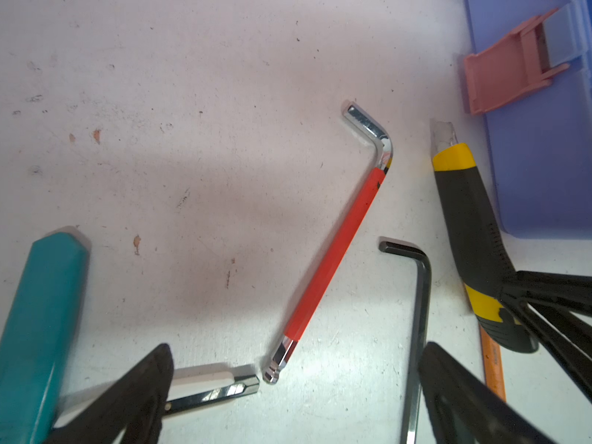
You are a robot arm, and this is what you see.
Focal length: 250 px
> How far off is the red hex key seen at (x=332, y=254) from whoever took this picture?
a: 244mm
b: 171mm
b
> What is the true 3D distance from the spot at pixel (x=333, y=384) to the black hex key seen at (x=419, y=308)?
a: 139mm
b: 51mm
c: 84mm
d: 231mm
c
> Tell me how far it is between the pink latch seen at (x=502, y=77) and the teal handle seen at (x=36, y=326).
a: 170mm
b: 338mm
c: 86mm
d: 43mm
b
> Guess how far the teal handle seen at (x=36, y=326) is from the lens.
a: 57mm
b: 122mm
b
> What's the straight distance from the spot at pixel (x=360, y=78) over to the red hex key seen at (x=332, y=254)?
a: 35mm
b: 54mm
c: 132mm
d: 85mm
c
